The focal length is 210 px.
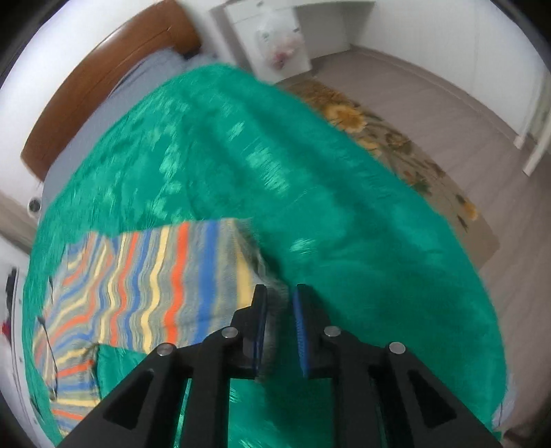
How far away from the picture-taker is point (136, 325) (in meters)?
0.151

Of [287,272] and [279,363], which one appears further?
[287,272]

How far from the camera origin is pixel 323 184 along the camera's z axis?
6.58 inches

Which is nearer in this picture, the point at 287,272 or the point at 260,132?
the point at 287,272

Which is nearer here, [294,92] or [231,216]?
[231,216]

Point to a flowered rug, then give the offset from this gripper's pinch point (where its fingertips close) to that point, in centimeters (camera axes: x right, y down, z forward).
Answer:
(396, 148), offset (54.2, -43.4, 67.5)

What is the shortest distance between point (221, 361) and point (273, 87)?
19.21 inches

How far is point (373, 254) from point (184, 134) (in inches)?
11.05

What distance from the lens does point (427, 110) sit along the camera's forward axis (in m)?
0.860

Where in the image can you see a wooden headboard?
(103, 79)

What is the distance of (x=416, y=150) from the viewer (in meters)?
0.770

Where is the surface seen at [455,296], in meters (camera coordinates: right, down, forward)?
(0.133, 0.046, 0.112)

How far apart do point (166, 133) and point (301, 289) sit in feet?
1.032

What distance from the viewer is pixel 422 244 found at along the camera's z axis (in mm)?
145

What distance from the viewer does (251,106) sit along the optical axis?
286mm

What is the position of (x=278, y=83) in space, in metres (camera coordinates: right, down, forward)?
(-0.002, -1.087, 1.229)

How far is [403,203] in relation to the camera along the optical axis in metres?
0.172

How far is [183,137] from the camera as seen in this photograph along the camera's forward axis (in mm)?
251

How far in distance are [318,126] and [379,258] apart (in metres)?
0.206
